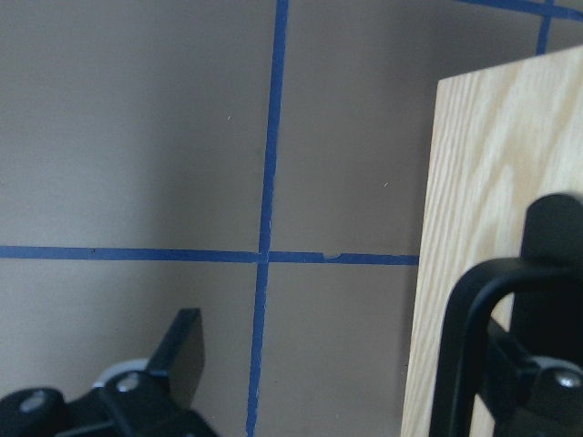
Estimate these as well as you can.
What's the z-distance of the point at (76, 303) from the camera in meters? 0.347
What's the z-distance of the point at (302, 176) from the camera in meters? 0.361
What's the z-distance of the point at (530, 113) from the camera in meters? 0.180
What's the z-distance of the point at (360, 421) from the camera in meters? 0.417
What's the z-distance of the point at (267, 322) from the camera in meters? 0.380
